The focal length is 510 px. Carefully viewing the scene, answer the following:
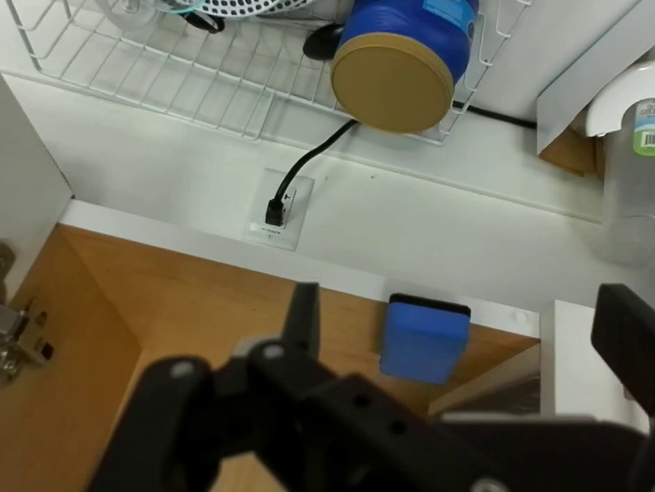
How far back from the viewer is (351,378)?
9.9 cm

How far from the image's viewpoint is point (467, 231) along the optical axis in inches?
28.87

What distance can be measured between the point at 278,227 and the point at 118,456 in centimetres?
62.2

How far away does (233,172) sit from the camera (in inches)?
29.12

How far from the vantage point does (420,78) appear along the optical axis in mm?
583

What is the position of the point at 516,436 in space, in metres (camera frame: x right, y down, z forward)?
(0.034, 0.034, 0.090)

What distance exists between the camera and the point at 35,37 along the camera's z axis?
2.574 feet

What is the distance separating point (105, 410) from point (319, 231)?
1.107 feet

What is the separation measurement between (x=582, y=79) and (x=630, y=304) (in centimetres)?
64.5

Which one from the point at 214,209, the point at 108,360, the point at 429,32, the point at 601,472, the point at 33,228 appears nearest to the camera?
the point at 601,472

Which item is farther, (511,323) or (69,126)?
(69,126)

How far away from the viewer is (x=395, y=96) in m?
0.62

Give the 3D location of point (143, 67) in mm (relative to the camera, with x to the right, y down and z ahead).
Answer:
(-275, -268, 789)

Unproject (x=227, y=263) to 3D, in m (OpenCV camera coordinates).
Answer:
(-0.065, 0.011, 0.343)

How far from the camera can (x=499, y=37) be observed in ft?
1.99

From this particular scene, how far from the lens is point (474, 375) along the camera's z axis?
42.8 centimetres

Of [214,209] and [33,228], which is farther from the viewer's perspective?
[214,209]

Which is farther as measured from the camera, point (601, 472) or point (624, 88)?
point (624, 88)

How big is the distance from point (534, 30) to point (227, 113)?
0.45 metres

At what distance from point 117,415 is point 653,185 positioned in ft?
2.18

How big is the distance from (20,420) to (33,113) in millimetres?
542

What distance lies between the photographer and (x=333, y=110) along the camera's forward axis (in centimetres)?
79.0

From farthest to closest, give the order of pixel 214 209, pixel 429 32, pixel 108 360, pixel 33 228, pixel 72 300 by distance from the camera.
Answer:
1. pixel 214 209
2. pixel 429 32
3. pixel 108 360
4. pixel 72 300
5. pixel 33 228
